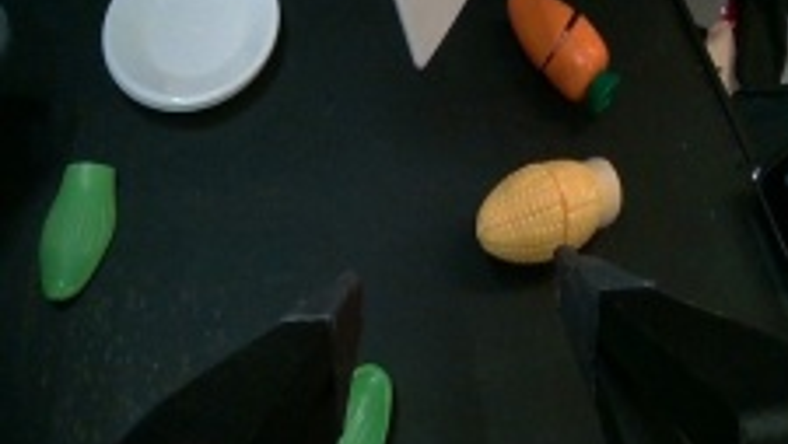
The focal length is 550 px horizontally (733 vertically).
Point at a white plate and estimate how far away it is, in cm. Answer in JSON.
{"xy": [190, 26], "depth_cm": 33.9}
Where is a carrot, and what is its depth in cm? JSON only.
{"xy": [562, 43], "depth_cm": 33.5}
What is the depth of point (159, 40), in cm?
33.1
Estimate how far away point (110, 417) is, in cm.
24.9
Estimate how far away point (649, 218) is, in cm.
32.5
